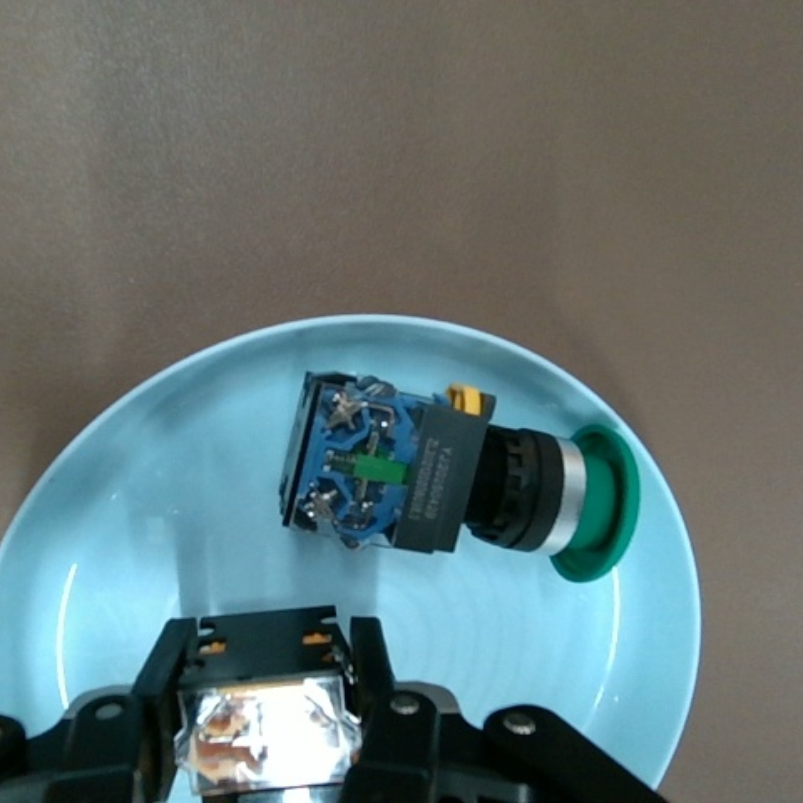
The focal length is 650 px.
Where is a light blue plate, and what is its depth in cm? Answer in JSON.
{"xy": [151, 522], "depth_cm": 16.3}
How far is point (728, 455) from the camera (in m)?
0.183
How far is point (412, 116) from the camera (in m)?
0.156
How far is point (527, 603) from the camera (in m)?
0.181
